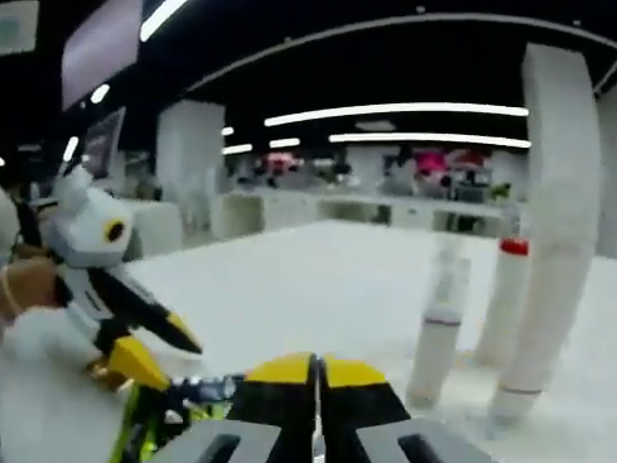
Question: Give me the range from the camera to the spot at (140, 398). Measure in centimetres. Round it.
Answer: Somewhere near 16 centimetres.

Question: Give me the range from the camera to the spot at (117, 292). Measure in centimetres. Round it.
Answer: Somewhere near 21 centimetres.

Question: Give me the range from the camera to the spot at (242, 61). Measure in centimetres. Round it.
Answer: Somewhere near 305 centimetres.

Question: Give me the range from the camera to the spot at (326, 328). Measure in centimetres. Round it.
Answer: Somewhere near 32 centimetres.

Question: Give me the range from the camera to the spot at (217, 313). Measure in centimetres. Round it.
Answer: Somewhere near 35 centimetres.

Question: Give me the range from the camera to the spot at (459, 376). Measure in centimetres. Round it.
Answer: Somewhere near 21 centimetres.

